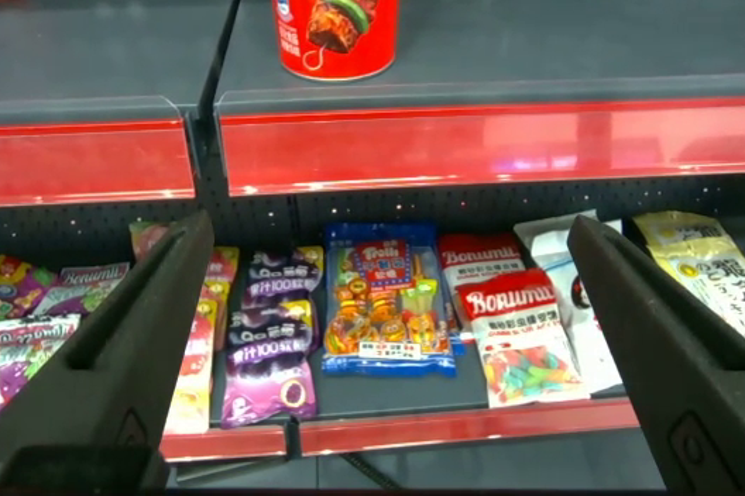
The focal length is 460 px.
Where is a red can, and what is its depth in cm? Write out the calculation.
Position in the image: (336, 21)
Opposite edges: (278, 34), (395, 34)
Size in the image = 395 - 278 = 117 px
Real size ≈ 6.8 cm
Distance from the camera = focal length × real size / size in the image = 460 × 6.8 / 117 = 26.7 cm
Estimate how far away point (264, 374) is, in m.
0.544
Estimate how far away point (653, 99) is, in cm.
26.9
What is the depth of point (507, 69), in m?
0.278
